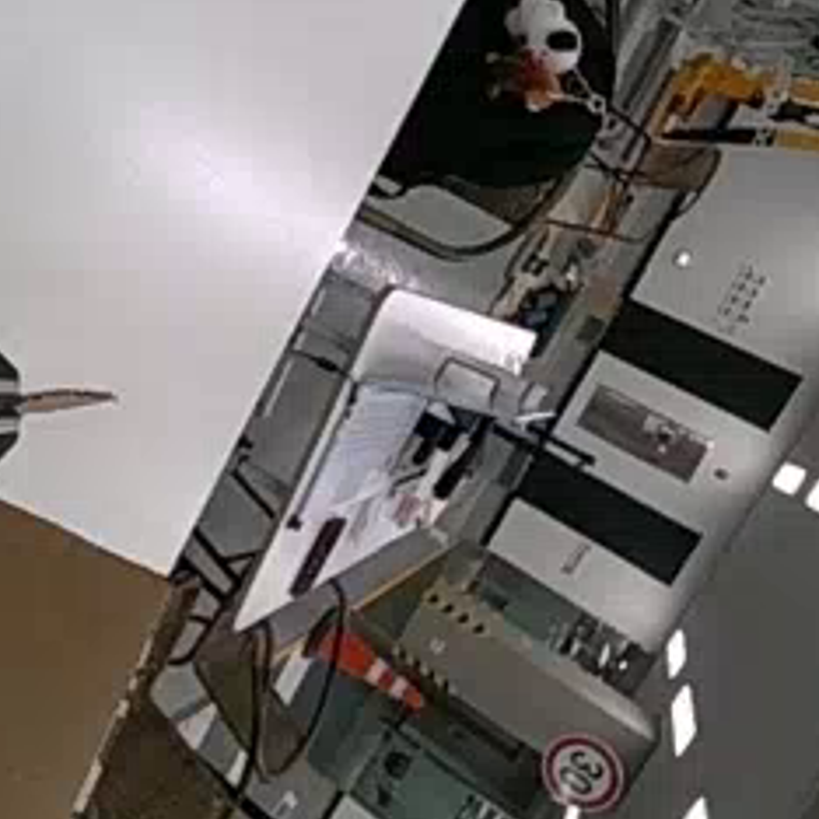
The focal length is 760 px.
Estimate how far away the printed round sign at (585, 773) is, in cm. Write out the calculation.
Actual size ≈ 43.8 cm
Endpoints: (544, 773), (621, 773)
Size in pixels = 621 − 544 = 77 px
Distance from the camera = focal length × actual size ÷ size in pixels = 760 × 43.8 ÷ 77 = 432.3 cm
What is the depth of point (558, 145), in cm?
110.6
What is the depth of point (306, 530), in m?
1.234
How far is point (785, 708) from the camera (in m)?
4.794
